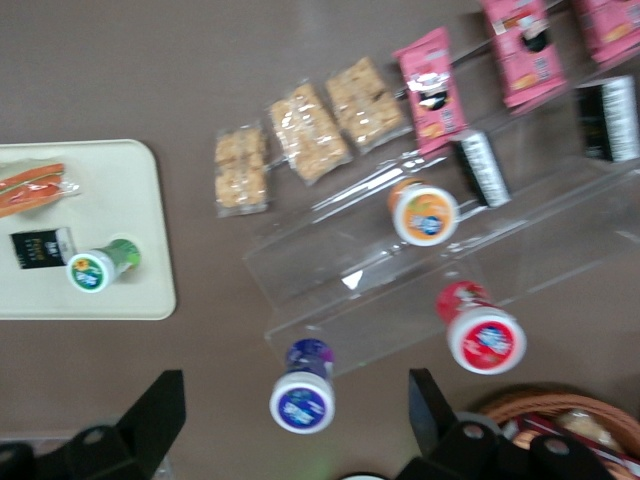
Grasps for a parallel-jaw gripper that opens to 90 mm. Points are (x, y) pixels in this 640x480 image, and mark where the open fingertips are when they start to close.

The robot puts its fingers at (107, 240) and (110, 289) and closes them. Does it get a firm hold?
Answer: Yes

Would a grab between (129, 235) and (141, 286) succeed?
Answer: No

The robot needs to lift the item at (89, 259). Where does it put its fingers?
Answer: [[87, 241], [117, 288]]

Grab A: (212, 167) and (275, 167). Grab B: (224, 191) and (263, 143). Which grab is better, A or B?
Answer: A

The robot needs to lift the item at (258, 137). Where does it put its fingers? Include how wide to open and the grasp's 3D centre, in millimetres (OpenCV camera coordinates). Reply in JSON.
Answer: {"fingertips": [[213, 172], [276, 167]], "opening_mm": 84, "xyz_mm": [-104, -91, 498]}

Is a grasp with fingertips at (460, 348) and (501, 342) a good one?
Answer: No

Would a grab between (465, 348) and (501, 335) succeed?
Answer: No

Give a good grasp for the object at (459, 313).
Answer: [[439, 349], [518, 306]]

